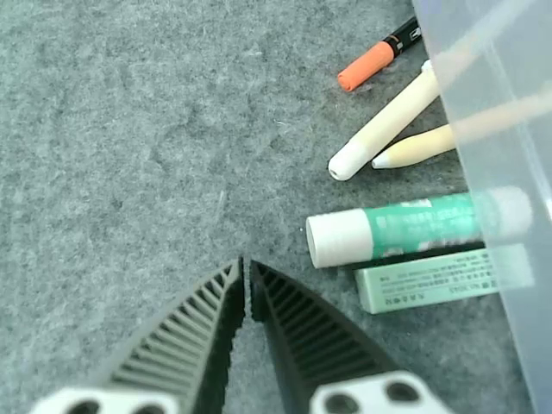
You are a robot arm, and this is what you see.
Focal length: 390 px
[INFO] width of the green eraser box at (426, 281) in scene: 1.5 centimetres
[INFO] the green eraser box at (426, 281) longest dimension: 4.7 centimetres
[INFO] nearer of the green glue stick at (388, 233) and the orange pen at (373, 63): The green glue stick
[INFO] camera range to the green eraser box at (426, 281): 13.5 centimetres
